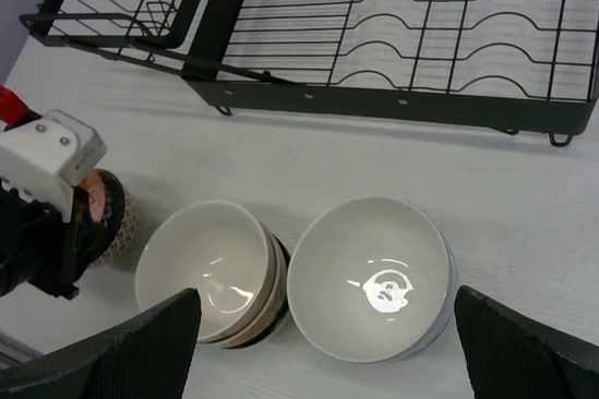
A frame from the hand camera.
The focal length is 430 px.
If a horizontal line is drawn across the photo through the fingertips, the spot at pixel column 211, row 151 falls above it.
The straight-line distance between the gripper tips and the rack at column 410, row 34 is 0.398m.
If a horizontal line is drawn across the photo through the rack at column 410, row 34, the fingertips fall below it.
